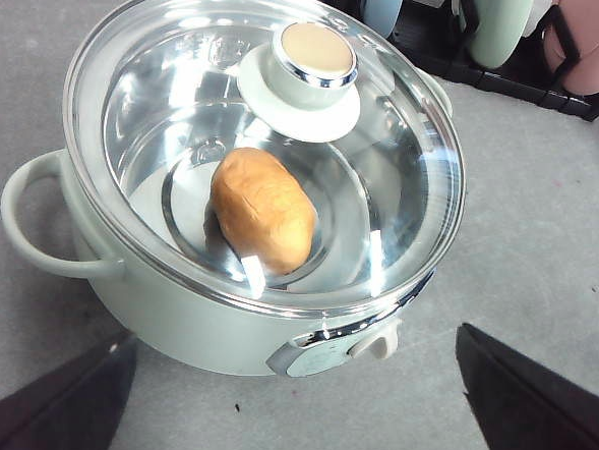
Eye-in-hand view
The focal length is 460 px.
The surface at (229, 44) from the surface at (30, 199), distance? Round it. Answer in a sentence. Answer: They're about 8 inches apart.
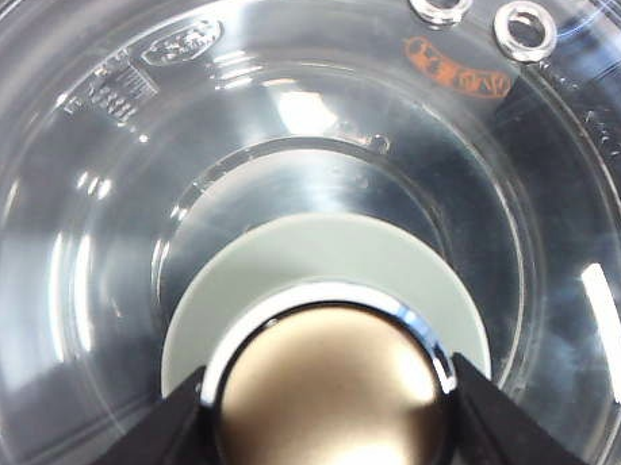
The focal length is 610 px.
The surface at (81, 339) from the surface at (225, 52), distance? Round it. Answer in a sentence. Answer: They're about 5 inches apart.
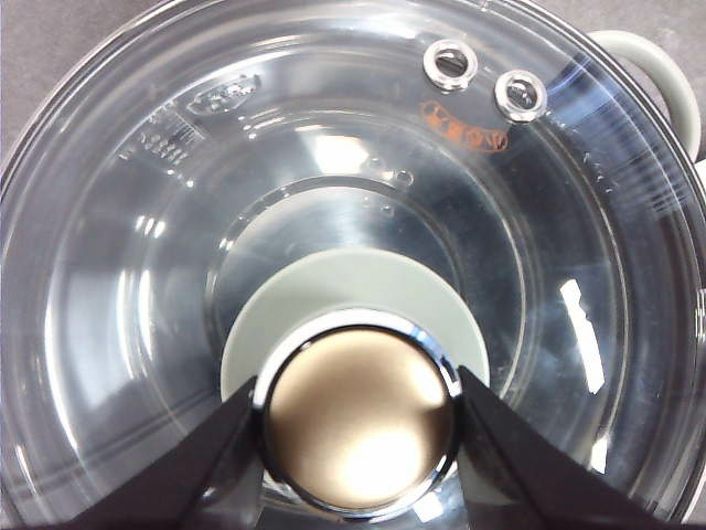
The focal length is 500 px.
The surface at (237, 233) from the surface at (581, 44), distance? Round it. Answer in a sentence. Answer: They're about 7 inches apart.
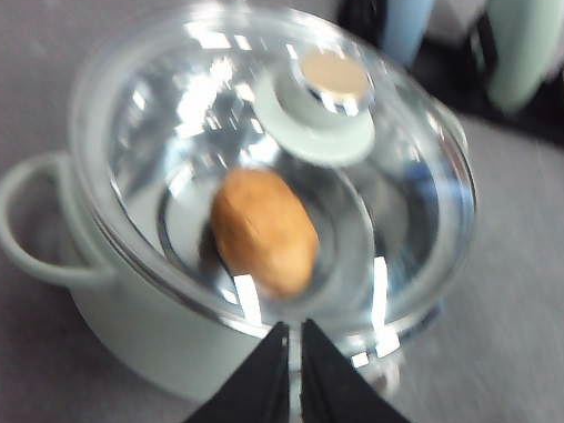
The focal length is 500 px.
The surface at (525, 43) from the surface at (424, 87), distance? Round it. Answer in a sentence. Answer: They're about 5 inches apart.
